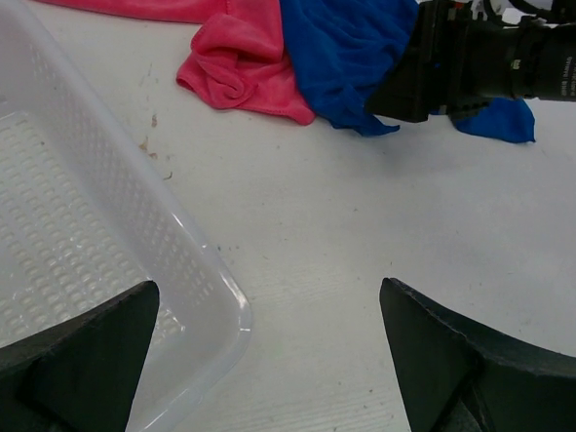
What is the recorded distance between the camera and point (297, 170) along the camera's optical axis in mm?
427

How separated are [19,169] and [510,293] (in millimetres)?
538

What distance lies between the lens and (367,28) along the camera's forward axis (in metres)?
0.505

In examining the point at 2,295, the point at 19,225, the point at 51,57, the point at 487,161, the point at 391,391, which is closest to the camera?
the point at 51,57

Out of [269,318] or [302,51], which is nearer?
[269,318]

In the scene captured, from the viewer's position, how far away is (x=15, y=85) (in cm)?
34.3

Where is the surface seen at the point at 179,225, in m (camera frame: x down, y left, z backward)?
(0.007, 0.077, -0.270)

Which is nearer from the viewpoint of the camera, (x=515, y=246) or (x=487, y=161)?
(x=515, y=246)

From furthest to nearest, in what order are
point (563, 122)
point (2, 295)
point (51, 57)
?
point (563, 122)
point (2, 295)
point (51, 57)

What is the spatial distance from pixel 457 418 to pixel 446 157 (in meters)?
0.454

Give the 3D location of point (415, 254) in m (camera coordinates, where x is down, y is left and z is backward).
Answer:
(0.043, -0.145, -0.430)

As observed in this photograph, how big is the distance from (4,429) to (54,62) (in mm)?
300

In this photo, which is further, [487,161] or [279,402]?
[487,161]

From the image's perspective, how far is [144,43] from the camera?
1.417ft

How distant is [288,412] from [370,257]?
17.6 centimetres

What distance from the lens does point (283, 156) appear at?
0.428m

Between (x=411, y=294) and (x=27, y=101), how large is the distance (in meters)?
0.392

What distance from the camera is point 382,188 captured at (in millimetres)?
447

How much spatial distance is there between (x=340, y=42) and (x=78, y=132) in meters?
0.330

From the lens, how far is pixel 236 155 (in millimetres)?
415

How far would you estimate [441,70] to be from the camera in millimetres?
341

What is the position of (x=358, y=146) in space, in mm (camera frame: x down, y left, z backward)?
(-83, -85, -458)

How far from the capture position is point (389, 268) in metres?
0.416
